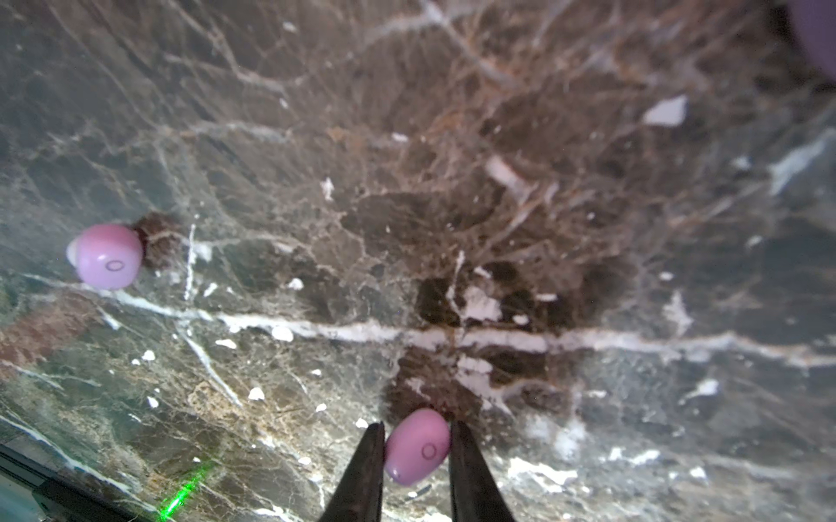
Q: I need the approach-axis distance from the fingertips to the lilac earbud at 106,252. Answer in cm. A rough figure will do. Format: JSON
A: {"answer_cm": 2}
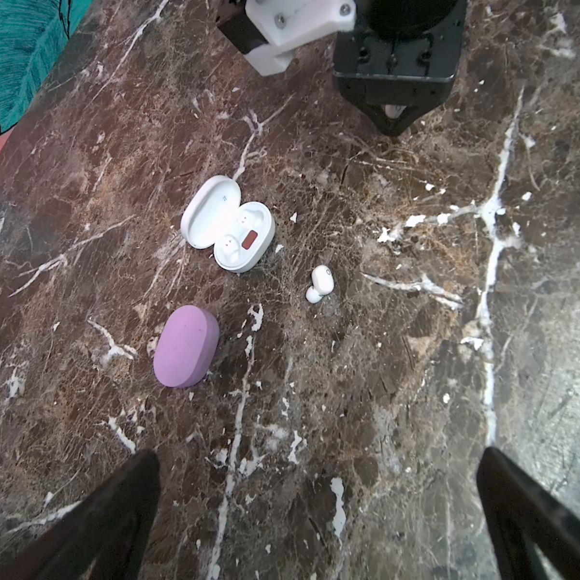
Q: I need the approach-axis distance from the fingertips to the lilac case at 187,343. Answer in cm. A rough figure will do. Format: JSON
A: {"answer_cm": 14}
